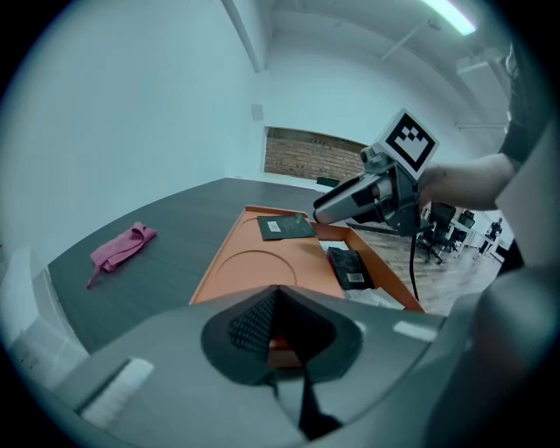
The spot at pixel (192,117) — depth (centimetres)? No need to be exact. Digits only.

52

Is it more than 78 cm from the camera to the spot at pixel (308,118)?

yep

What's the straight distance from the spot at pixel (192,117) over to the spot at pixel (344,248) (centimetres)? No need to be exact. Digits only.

89

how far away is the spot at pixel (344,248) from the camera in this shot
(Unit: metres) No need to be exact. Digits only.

0.28

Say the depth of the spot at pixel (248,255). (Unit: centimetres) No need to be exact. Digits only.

15

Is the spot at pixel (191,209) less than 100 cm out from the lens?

yep

